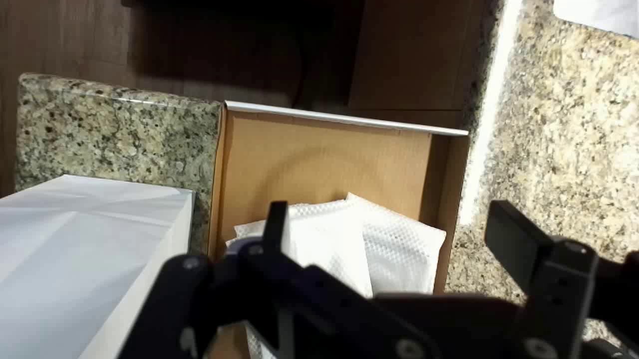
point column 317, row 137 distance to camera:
49.1 centimetres
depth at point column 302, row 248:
46.5 centimetres
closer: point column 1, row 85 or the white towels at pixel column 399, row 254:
the white towels at pixel column 399, row 254
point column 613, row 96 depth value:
57.9 centimetres
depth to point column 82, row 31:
117.1 centimetres
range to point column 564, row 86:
55.6 centimetres
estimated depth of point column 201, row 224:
47.3 centimetres
